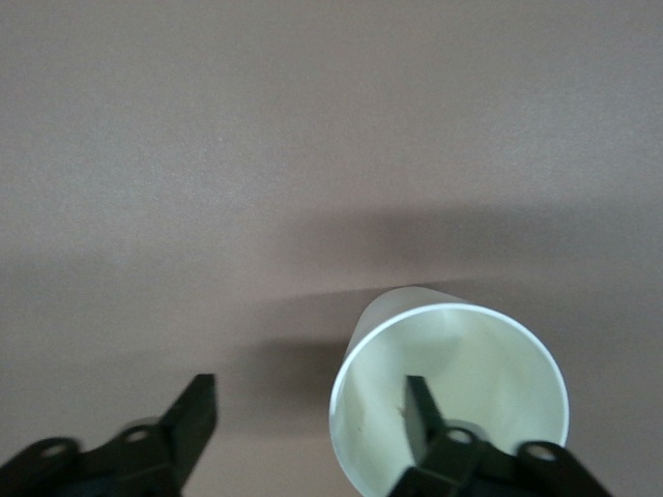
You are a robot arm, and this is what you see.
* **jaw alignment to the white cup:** 8 centimeters right and 0 centimeters up
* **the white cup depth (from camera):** 17 centimeters
